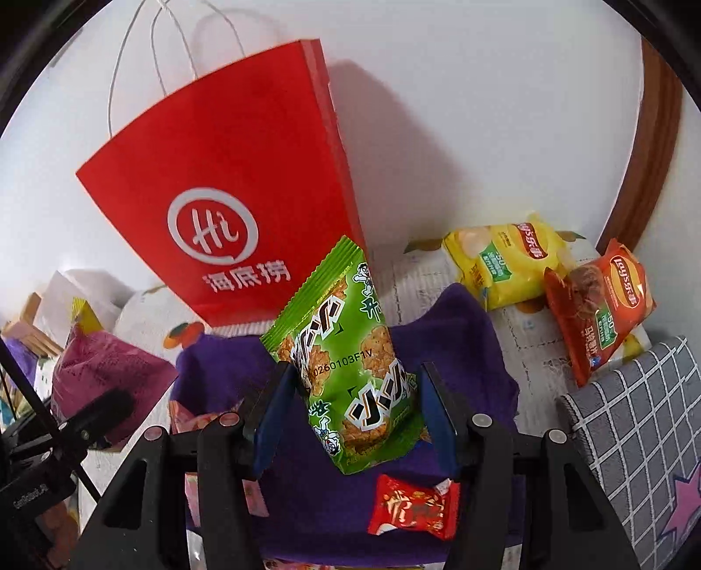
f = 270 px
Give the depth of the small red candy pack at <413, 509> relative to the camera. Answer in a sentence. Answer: The picture puts the small red candy pack at <413, 509> at a depth of 15cm.
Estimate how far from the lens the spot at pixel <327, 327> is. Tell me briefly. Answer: The scene depth at the spot at pixel <327, 327> is 9cm.
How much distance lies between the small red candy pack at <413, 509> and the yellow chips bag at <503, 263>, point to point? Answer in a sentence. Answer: The actual distance between the small red candy pack at <413, 509> and the yellow chips bag at <503, 263> is close to 24cm.
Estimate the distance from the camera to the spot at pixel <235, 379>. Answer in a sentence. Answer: From the viewpoint of this photo, the spot at pixel <235, 379> is 26cm away.
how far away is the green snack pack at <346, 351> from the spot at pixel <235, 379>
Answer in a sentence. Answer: distance from the spot at pixel <235, 379> to the green snack pack at <346, 351> is roughly 23cm
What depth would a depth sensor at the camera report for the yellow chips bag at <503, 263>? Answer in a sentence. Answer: As far as I can tell, the yellow chips bag at <503, 263> is 25cm from the camera.
